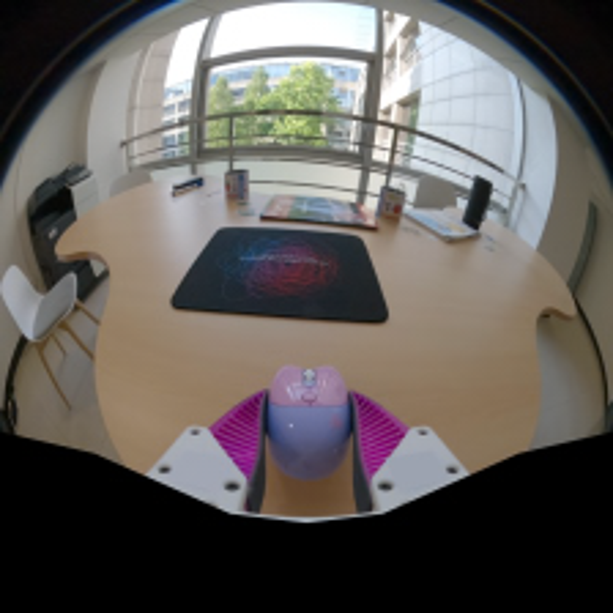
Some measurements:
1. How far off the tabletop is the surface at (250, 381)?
0 millimeters.
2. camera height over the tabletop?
205 millimeters.
